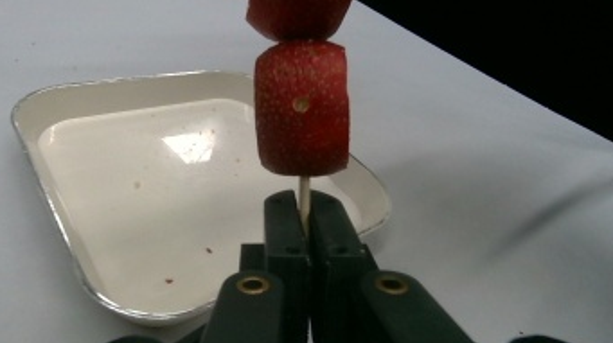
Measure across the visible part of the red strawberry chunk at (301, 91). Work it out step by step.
True size ≈ 2.7 cm
Edges: (301, 42), (301, 175)
Apparent size = 175 − 42 = 133 px
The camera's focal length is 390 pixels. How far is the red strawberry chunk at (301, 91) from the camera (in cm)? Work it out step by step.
Depth = focal length × true size / apparent size = 390 × 2.7 / 133 = 7.9 cm
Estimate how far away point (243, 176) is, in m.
0.21
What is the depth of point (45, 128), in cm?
20.0
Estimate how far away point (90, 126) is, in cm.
21.1
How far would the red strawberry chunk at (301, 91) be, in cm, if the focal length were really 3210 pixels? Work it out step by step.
Depth = focal length × true size / apparent size = 3210 × 2.7 / 133 = 65.2 cm
